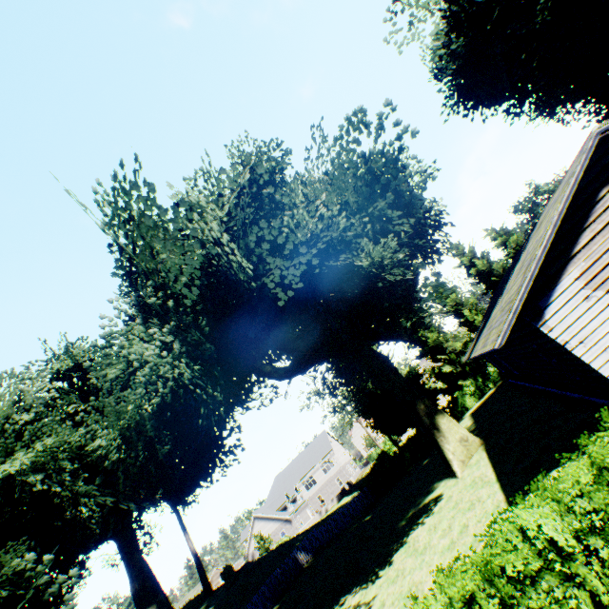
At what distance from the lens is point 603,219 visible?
337 inches

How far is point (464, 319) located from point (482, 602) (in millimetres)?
33555

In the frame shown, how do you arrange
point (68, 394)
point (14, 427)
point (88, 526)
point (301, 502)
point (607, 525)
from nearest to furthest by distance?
point (607, 525) < point (14, 427) < point (88, 526) < point (68, 394) < point (301, 502)

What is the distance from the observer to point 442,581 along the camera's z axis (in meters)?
5.19

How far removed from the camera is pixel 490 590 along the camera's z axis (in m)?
4.38

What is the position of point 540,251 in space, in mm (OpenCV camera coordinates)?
(6617, -1484, 8555)

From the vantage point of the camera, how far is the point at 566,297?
8.60 m

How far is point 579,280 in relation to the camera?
336 inches

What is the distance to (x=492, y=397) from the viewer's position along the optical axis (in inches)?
1026

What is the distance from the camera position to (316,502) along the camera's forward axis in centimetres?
6022

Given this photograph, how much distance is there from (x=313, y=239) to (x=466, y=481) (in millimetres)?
13259

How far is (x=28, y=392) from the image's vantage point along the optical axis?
24281mm

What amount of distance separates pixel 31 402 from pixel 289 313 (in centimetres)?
2375

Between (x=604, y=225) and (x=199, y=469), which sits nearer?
(x=604, y=225)

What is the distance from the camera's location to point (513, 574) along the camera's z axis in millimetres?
4137

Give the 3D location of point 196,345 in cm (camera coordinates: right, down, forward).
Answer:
(-627, 240, 1767)

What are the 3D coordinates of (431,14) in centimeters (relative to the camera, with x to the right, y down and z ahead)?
(752, -1716, 1803)

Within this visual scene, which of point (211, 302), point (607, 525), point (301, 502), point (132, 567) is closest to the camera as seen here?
point (607, 525)

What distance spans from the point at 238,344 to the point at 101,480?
64.9 feet

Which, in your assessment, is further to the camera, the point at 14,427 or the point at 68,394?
the point at 68,394

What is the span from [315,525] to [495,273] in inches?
1446

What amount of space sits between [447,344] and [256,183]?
29278 millimetres
